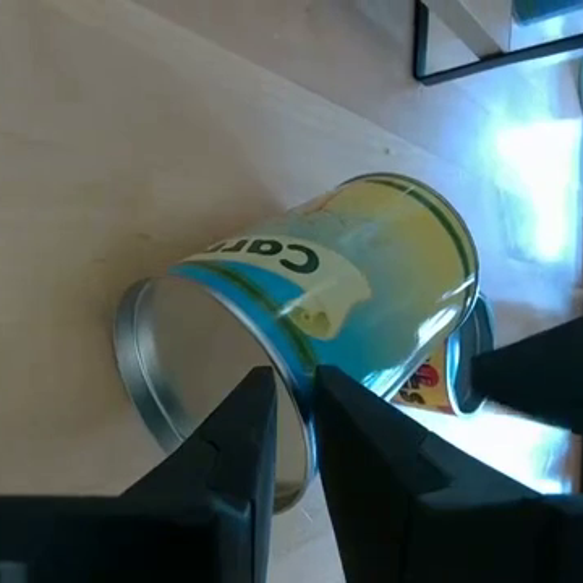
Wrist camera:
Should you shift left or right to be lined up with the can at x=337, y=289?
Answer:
right
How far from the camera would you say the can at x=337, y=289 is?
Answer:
about 4.9 in
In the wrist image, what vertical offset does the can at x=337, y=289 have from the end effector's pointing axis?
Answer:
0.6 in up
